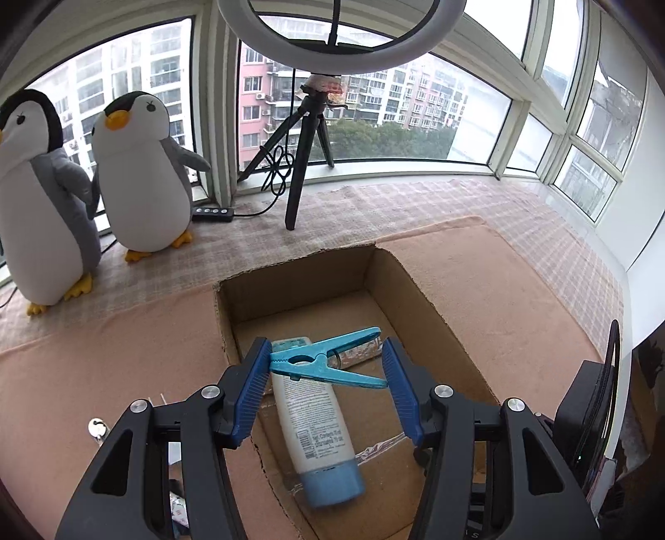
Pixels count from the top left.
**What is the distance between the camera and the point at (222, 220)? Give it in meters. No need to be exact.**
Close to 0.35 m.

**Can you tell how far the point at (432, 266) is from the camera? Give it in meters. No need to be exact.**
About 0.34 m from the camera.

**Estimate depth: the point at (373, 300). Give it in meters. No need to be exact.**
0.28 m from the camera.

**Tell me: the point at (109, 305) or the point at (450, 99), which is nearer the camera?**
The point at (109, 305) is in front.

**Note to self: check how much farther the point at (121, 349) is from the camera than the point at (348, 435). Give it in meters. No need to be exact.**
The point at (121, 349) is farther by 0.03 m.

**Say how far the point at (109, 305) is from the point at (373, 300). Give it in meters. No need to be exact.**
Best guess: 0.32 m.

**Estimate how far the point at (348, 435) lies from the point at (121, 349) in the physical scene. Give it in meters. No need to be exact.**
Roughly 0.23 m.

**Measure how far the point at (450, 99) and the point at (432, 266) are from each other. Give it in meters. No need to be exact.**
Just about 0.48 m.

